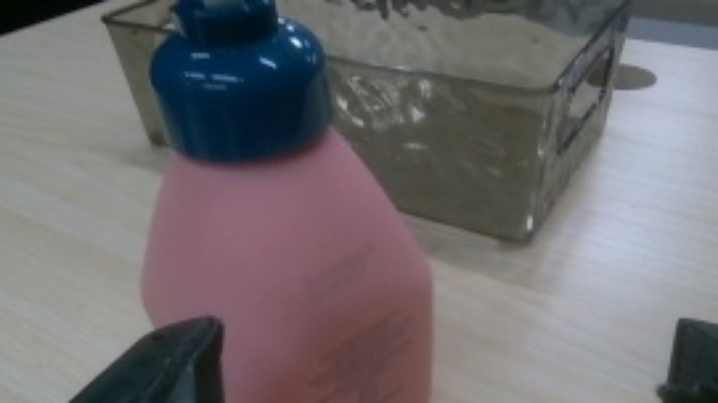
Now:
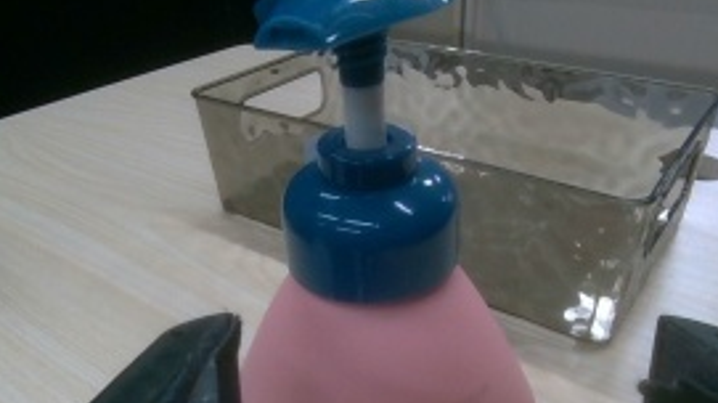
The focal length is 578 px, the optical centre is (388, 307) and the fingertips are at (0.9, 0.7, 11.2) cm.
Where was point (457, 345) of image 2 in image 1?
[334, 203]
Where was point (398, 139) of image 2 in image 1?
out of view
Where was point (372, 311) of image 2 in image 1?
[247, 170]
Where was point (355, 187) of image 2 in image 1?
[218, 43]
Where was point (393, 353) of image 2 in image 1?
[272, 211]
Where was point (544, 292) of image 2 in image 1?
[462, 196]
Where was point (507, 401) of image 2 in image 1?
[395, 264]
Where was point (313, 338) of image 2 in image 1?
[197, 204]
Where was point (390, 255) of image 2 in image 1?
[259, 111]
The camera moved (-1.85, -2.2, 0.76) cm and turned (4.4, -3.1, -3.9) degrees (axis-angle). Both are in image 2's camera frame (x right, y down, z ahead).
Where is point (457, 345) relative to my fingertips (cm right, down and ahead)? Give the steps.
Match in image 1: (334, 203)
Lens distortion: small
Corrected for the turn = (334, 203) rotated by (-4.4, 3.1, 3.9) degrees = (371, 246)
Disparity in y = 246 - 345 = -99 px
Pixels from centre = 246 - 307 = -61 px
Depth = (focal length * move down - pixels from centre * move ahead) / disparity = (578 * (-2.2) - (-61) * 0.76) / (-99) = (-1271.6 - (-46.36)) / (-99) = -1225.24 / (-99) = 12.4 cm
Right of the camera = (x - centre x) * depth / focal length = (457 - 388) * 12.4 / 578 = 1.5 cm
Down from the camera = (y - centre y) * depth / focal length = (345 - 307) * 12.4 / 578 = 0.8 cm
From the fingertips = (right, down, depth) - fingertips = (1.5, 0.8, 12.4) - (0.9, 0.7, 11.2) = (0.6, 0.1, 1.2) cm
Would closing now pinch that exact spot? maybe
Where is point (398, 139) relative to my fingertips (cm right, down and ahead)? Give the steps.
Match in image 1: out of view, so can't triangulate
Depth by eye ≈ 11.3 cm
Right of the camera = (x - centre x) * depth / focal length = (398 - 388) * 11.3 / 578 = 0.2 cm
Down from the camera = (y - centre y) * depth / focal length = (139 - 307) * 11.3 / 578 = -3.3 cm
From the fingertips = (right, down, depth) - fingertips = (0.2, -3.3, 11.3) - (0.9, 0.7, 11.2) = (-0.7, -4.0, 0.1) cm
Would closing now pinch that exact spot? no
